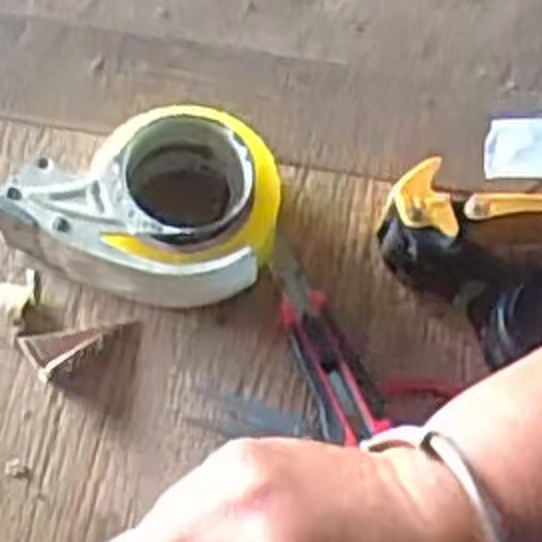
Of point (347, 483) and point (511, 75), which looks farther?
point (511, 75)

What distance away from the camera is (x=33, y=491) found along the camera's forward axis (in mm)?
652

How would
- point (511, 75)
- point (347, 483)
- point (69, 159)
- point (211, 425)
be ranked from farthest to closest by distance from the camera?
point (511, 75) → point (69, 159) → point (211, 425) → point (347, 483)

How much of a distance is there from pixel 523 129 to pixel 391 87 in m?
0.093

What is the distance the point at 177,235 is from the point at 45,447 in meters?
0.149

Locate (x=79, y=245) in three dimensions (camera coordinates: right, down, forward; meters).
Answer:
(-0.110, -0.015, 0.643)

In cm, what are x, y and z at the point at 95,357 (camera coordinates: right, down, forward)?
(-10.7, 5.2, 67.8)

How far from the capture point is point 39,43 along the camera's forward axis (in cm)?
76.0

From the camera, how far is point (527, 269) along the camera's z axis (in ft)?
2.340

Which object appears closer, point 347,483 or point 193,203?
point 347,483

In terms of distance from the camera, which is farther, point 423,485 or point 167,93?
point 167,93

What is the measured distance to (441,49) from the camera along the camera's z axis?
1683mm

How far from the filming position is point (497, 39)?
1716 mm

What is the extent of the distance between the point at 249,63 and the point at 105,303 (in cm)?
18.6

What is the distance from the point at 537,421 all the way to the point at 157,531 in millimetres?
115

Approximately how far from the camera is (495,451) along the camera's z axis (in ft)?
1.095

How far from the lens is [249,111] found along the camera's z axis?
0.757 meters

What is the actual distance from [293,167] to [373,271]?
8.8 cm

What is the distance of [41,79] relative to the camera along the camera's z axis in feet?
2.519

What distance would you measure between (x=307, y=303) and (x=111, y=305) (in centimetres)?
12.2

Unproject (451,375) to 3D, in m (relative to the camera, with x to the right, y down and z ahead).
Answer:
(0.110, 0.064, 0.700)

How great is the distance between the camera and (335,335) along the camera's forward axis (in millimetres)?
697

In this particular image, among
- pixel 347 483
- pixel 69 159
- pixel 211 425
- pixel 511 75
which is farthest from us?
pixel 511 75
